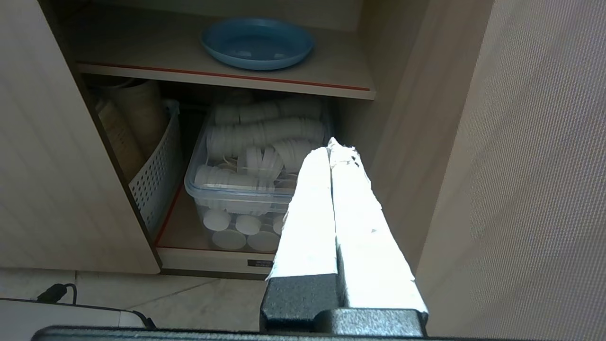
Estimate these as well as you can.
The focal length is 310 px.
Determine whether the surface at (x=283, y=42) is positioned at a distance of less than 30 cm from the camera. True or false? false
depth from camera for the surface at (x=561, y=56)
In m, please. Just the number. 0.176
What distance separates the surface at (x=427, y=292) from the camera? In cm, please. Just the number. 32.2
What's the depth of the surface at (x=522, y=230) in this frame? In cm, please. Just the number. 20.2
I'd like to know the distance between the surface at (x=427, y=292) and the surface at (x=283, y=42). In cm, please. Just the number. 50.1
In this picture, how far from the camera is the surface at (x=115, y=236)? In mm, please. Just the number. 582
